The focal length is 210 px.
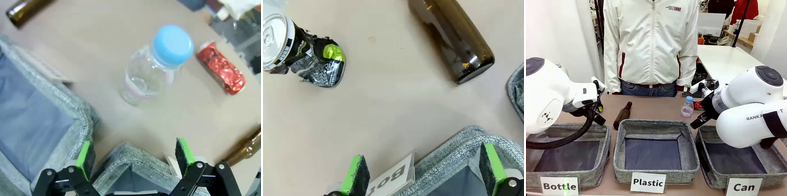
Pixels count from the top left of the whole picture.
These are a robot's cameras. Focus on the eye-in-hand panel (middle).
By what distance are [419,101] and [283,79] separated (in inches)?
8.87

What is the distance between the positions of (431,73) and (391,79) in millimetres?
52

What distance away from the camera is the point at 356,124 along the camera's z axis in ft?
0.88

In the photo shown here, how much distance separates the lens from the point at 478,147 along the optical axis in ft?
0.53

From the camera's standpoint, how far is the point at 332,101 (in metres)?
0.28

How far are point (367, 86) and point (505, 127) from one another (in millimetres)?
183

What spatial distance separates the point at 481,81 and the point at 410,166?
130 mm

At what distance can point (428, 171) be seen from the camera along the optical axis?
0.548 ft

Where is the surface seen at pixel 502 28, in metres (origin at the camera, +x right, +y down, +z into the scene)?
(0.142, -0.090, 0.232)

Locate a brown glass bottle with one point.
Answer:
(445, 19)

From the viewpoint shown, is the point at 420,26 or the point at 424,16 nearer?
the point at 424,16

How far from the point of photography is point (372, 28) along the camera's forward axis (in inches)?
10.86

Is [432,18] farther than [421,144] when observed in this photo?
No

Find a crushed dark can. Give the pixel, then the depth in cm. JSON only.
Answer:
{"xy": [297, 55], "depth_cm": 18.0}

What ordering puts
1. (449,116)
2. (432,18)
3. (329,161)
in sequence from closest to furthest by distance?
1. (432,18)
2. (449,116)
3. (329,161)

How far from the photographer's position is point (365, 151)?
261mm

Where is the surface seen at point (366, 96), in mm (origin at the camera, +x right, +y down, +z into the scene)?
(-36, -3, 268)

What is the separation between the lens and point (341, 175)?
26.6 centimetres

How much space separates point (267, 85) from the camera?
1.041 feet
